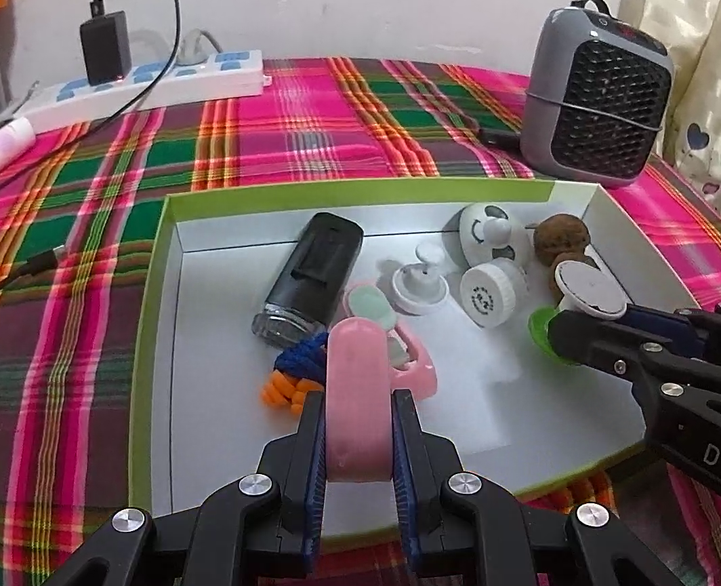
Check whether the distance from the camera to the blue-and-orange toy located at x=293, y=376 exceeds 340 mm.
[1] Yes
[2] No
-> 2
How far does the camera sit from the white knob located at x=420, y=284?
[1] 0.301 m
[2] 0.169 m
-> 2
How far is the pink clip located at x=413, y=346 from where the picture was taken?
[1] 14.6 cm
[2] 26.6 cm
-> 1
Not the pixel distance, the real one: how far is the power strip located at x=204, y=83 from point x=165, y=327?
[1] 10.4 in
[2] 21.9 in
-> 1
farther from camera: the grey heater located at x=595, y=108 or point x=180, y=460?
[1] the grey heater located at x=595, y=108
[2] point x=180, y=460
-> 1
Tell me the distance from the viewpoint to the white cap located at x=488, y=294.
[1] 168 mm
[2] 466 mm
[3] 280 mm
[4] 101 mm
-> 1
